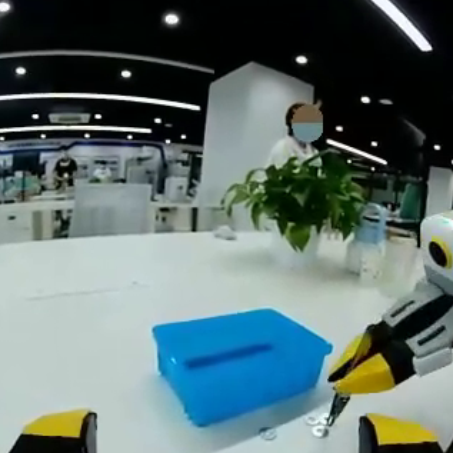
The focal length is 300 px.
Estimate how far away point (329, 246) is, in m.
1.209
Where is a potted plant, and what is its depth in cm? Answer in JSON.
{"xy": [310, 197], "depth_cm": 72.5}
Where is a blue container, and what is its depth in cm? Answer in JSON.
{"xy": [235, 363], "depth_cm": 35.5}
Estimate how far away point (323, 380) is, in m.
0.336
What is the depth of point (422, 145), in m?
1.598
